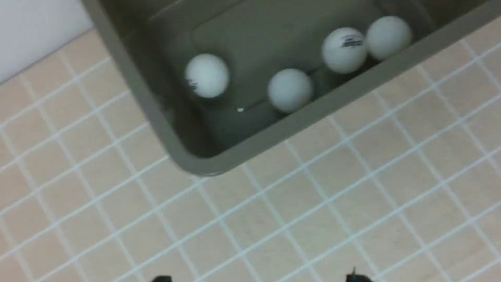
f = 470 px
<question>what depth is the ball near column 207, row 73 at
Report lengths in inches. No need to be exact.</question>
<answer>17 inches</answer>
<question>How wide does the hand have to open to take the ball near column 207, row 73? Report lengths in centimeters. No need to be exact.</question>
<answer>4 centimeters</answer>
